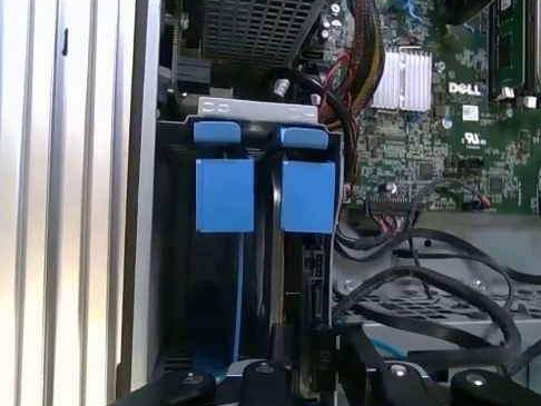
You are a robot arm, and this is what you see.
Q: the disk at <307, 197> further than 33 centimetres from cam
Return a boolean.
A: false
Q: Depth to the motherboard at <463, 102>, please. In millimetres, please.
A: 320 millimetres or so.
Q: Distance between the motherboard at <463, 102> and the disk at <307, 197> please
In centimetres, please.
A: My estimate is 21.7 centimetres.
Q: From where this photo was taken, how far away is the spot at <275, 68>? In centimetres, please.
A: Around 24.6 centimetres.
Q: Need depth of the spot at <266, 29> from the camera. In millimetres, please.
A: About 213 millimetres from the camera.
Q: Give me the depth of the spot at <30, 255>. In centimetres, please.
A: 29.1 centimetres or so.
